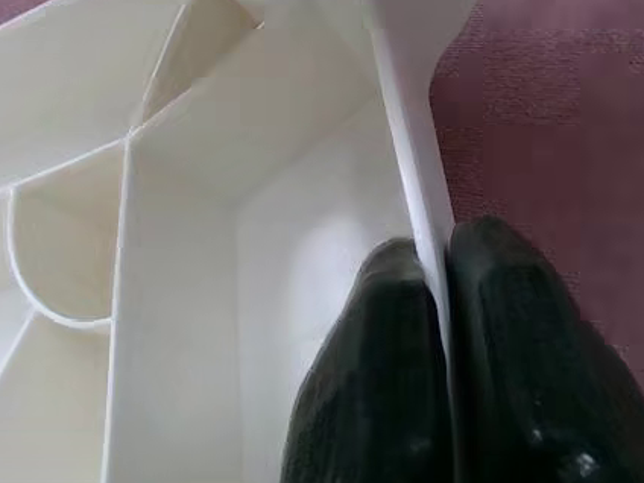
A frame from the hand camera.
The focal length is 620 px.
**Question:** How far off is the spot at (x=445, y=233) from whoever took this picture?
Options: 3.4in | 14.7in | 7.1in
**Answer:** 3.4in

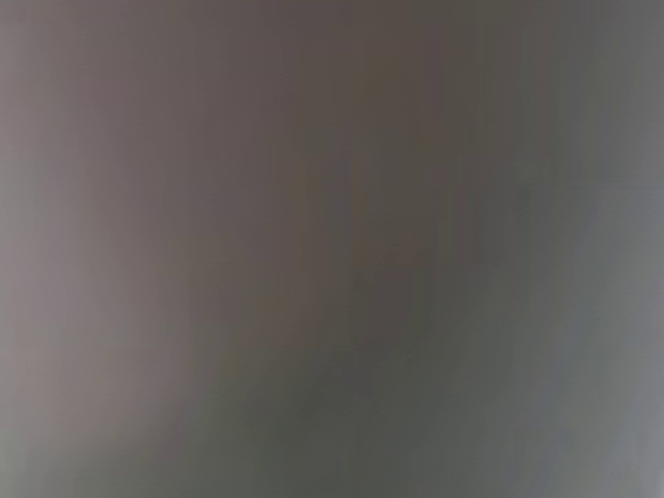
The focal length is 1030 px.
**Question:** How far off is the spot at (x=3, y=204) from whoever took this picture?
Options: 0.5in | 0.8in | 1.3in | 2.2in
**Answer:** 2.2in

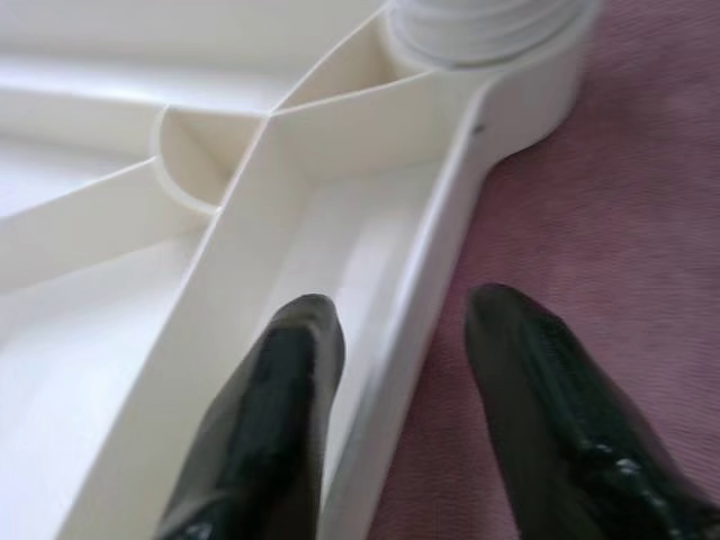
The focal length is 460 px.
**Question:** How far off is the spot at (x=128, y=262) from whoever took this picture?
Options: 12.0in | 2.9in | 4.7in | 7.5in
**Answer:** 7.5in

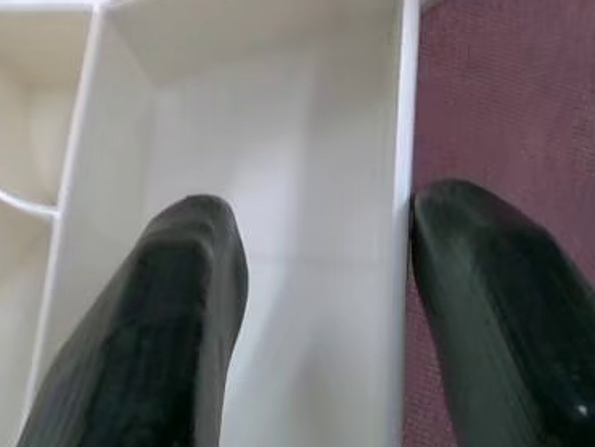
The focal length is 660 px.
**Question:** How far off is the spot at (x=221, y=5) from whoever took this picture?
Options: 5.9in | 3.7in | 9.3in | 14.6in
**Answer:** 5.9in

